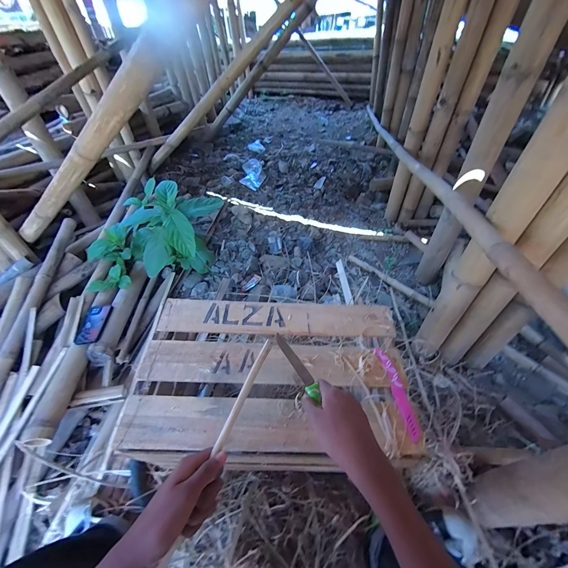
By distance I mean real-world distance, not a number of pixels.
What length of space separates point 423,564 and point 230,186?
1.932 meters

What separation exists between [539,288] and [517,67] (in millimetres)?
728

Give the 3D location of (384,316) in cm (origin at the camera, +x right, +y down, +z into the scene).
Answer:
(26.4, 8.4, 67.9)

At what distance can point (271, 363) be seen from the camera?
59.0 centimetres

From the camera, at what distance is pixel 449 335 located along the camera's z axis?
882 mm

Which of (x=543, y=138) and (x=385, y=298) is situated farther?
(x=385, y=298)

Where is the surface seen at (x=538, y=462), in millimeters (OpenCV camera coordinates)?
(489, 342, 497)

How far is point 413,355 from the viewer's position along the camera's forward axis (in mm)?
952

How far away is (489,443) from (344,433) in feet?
2.569

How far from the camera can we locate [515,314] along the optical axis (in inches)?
29.67

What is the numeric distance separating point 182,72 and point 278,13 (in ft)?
4.938

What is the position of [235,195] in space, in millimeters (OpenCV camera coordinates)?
(-341, -618, 1805)

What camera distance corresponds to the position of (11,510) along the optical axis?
660 millimetres

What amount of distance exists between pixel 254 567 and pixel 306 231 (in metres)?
1.389

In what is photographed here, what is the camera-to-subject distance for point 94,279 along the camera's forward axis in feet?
3.505

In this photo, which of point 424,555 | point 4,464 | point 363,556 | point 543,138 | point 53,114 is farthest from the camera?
point 53,114

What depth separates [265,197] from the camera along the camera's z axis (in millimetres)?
1788

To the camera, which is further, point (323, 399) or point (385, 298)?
point (385, 298)

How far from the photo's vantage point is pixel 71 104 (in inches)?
59.14

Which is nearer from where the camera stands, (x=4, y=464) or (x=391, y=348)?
(x=391, y=348)

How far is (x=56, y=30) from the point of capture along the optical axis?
1.272 m

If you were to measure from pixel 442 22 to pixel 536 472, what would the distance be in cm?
149.6

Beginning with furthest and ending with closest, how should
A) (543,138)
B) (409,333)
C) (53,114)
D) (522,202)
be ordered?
(53,114) → (409,333) → (522,202) → (543,138)
